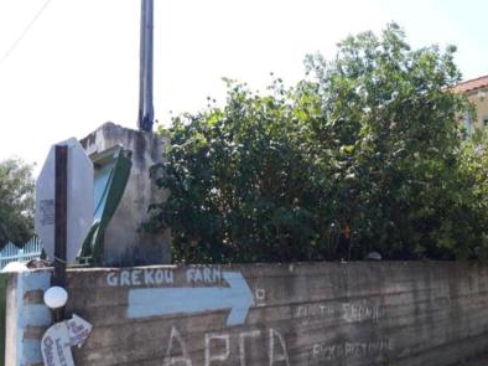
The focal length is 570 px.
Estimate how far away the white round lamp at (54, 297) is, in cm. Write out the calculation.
Endpoints: (43, 297), (68, 297)
True size ≈ 16.6 cm
Apparent size = 68 - 43 = 25 px
Distance = focal length × true size / apparent size = 570 × 16.6 / 25 = 378.5 cm
